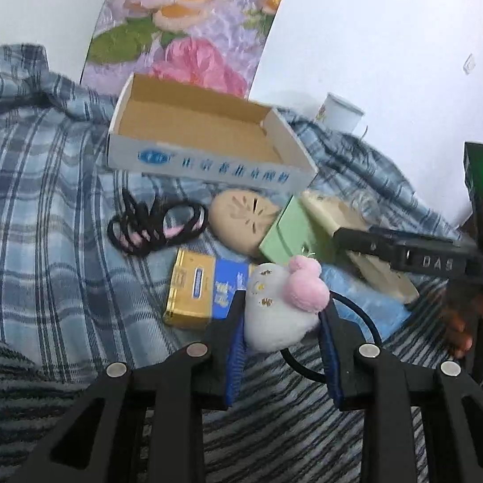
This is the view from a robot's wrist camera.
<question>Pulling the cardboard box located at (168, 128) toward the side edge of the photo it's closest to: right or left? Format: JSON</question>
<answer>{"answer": "left"}</answer>
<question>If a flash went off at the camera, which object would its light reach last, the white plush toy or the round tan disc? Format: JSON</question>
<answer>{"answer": "the round tan disc"}</answer>
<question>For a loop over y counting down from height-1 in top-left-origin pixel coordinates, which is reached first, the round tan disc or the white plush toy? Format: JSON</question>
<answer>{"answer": "the white plush toy"}</answer>
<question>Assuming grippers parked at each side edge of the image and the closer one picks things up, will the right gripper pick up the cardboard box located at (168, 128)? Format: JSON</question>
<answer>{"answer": "no"}</answer>
